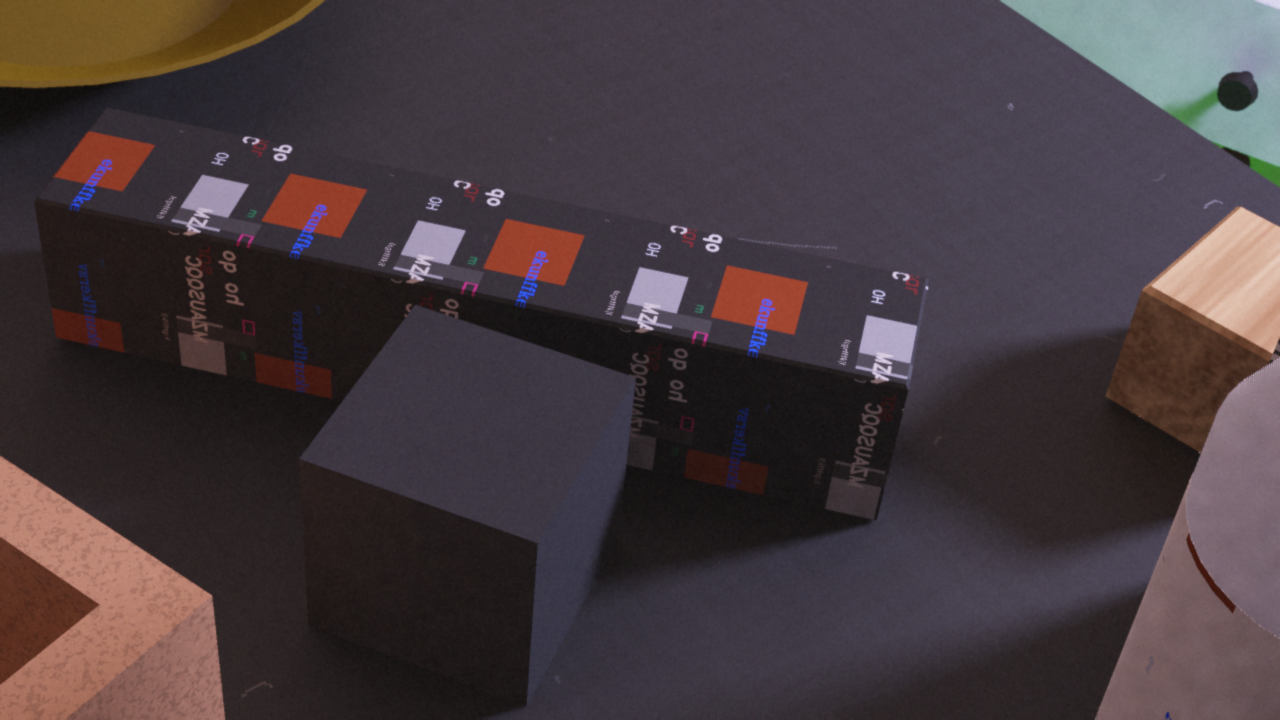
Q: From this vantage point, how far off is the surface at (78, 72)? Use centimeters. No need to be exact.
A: Around 54 cm.
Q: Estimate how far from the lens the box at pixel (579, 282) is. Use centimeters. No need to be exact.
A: Around 44 cm.
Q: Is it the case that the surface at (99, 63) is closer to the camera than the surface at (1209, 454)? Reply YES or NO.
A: NO.
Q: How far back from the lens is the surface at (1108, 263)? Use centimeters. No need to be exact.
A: Around 53 cm.
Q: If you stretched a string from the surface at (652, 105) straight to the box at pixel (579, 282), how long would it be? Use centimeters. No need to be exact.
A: Around 14 cm.
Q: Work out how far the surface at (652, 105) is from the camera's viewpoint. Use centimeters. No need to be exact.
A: Around 57 cm.
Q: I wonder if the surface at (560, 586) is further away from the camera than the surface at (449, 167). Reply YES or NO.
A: NO.
